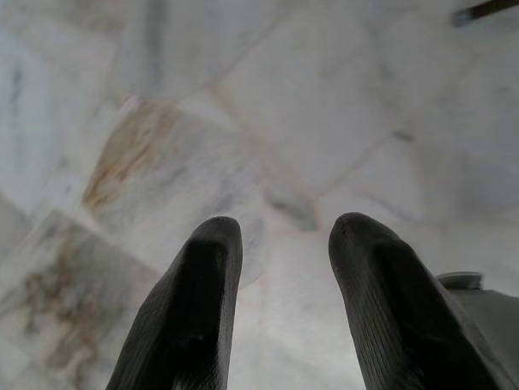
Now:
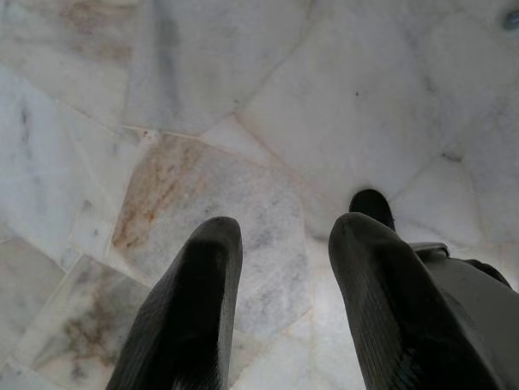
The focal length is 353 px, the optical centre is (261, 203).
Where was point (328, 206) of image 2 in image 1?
[288, 175]
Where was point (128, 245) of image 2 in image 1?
[97, 202]
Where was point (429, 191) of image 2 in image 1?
[381, 167]
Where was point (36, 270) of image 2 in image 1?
[6, 223]
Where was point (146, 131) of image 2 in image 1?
[127, 97]
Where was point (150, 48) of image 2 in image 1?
[141, 23]
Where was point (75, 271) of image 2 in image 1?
[44, 226]
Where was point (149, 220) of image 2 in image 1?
[121, 179]
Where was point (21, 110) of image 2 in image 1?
[15, 71]
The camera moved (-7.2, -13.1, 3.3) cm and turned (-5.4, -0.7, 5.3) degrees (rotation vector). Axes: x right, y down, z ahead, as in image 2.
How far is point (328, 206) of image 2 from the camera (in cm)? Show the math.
Same point in image 1: (288, 175)
Lens distortion: small
With the camera's turn undone = (288, 175) rotated by (5.4, 0.7, -5.3) degrees = (288, 139)
Disparity in y = 139 - 206 = -67 px
Pixels from centre = 139 - 203 = -64 px
Depth = (focal length * move down - pixels from centre * move ahead) / disparity = (353 * (-13.1) - (-64) * 3.3) / (-67) = (-4624.3 - (-211.2)) / (-67) = -4413.1 / (-67) = 65.9 cm
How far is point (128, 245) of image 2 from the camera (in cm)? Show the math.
Same point in image 1: (97, 202)
Lens distortion: small
With the camera's turn undone = (97, 202) rotated by (5.4, 0.7, -5.3) degrees = (101, 184)
Disparity in y = 184 - 245 = -61 px
Pixels from centre = 184 - 203 = -19 px
Depth = (focal length * move down - pixels from centre * move ahead) / disparity = (353 * (-13.1) - (-19) * 3.3) / (-61) = (-4624.3 - (-62.7)) / (-61) = -4561.6 / (-61) = 74.8 cm
